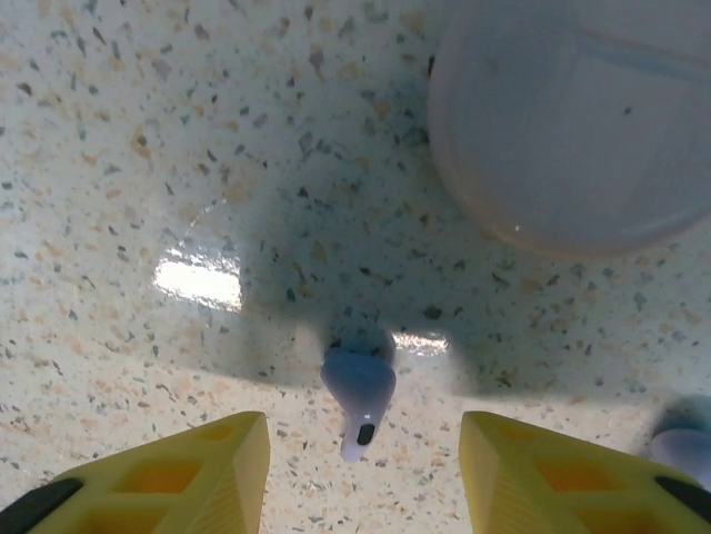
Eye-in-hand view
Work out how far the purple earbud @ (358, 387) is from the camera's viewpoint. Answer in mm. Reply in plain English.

Seen from the camera, the purple earbud @ (358, 387) lies at a depth of 91 mm.

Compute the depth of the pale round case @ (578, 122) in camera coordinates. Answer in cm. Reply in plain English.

Relative to the camera, the pale round case @ (578, 122) sits at a depth of 5.7 cm.

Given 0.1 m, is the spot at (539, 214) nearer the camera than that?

yes

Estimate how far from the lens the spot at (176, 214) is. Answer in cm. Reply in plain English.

In this image, the depth of the spot at (176, 214) is roughly 8.9 cm.

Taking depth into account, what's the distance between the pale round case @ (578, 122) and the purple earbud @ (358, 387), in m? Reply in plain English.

The distance from the pale round case @ (578, 122) to the purple earbud @ (358, 387) is 0.063 m.

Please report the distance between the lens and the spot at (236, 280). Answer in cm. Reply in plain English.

From the lens, the spot at (236, 280) is about 9.5 cm away.

